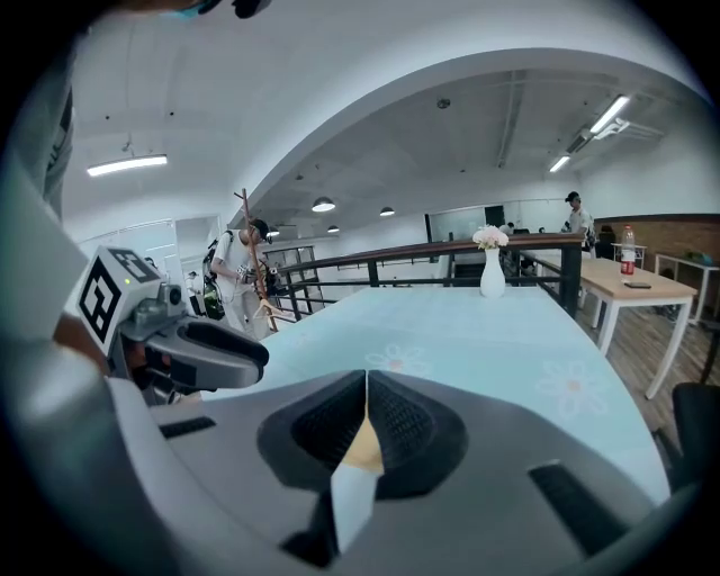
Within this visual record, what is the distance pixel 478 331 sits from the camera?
1.370ft

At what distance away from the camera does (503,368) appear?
267 millimetres

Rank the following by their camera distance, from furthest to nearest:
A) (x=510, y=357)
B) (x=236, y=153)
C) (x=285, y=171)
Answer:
(x=236, y=153)
(x=285, y=171)
(x=510, y=357)

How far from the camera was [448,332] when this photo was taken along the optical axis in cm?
45.0

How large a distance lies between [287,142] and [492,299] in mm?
2131

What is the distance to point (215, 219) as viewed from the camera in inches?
104.22

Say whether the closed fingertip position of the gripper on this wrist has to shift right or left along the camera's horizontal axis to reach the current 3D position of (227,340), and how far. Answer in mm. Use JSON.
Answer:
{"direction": "left", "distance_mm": 149}

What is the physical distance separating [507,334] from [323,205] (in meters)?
3.772

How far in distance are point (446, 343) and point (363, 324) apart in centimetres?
29.3

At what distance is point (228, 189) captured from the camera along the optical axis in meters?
2.559

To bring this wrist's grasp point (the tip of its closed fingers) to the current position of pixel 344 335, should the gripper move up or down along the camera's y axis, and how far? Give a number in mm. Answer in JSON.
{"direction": "down", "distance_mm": 110}

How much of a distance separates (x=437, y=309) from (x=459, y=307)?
0.287 ft

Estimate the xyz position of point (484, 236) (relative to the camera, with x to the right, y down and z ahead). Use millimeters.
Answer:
(444, -185, 555)

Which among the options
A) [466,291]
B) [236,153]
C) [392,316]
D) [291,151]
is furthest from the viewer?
[236,153]

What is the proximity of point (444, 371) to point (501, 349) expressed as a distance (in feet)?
0.512

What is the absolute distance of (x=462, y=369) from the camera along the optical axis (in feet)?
0.987

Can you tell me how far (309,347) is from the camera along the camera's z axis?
49.6 cm

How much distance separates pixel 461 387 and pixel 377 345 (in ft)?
0.791

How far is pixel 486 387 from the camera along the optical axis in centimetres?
24.0

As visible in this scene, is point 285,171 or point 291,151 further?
point 285,171

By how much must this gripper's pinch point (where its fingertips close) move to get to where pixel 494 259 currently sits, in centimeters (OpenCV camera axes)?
(51.0, -15.7, 46.7)

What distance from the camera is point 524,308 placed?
18.06 inches

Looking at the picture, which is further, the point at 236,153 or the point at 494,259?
the point at 236,153

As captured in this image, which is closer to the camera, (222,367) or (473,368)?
(222,367)

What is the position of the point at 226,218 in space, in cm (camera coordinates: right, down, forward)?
(-284.4, -136.4, 275.2)

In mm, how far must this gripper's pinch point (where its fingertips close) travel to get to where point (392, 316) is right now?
536

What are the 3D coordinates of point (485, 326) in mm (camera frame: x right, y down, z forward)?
(345, 119, 428)
